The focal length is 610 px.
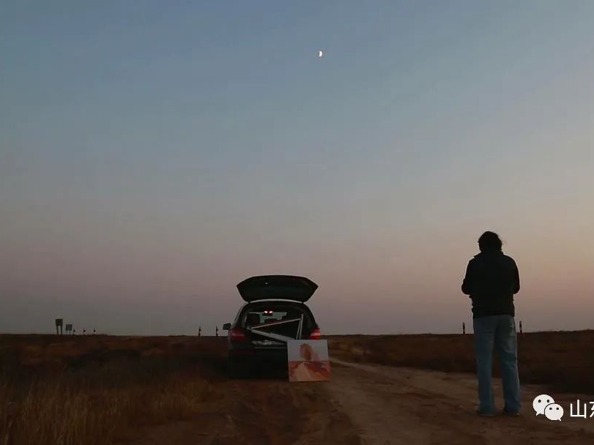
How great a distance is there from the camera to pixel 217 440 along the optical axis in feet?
21.0

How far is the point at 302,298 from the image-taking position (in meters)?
16.2

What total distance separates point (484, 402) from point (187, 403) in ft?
13.3

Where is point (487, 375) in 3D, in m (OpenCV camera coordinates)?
(2.46, 1.97, 7.78)

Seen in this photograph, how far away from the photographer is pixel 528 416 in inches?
308

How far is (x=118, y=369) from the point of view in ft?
47.2

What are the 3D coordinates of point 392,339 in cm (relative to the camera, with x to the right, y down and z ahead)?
(1060, 1312, 6748)

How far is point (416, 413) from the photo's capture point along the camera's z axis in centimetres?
819

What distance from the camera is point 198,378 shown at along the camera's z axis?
12528 mm

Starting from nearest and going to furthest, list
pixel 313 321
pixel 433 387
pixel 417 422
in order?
pixel 417 422 → pixel 433 387 → pixel 313 321

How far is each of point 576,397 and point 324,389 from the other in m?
4.52

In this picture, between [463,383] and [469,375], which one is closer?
[463,383]

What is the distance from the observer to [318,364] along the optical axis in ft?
44.6

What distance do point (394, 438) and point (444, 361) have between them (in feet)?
50.0

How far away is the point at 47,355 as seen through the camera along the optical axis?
97.8 ft

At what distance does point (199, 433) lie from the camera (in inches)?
270

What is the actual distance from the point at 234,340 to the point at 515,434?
8.53 metres

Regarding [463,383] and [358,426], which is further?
[463,383]

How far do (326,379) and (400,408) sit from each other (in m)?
4.92

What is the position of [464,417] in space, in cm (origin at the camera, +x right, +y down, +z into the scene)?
(214, 250, 772)

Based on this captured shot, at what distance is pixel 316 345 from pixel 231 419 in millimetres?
5827

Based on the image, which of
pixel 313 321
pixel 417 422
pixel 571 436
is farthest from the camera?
pixel 313 321

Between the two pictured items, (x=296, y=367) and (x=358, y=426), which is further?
(x=296, y=367)
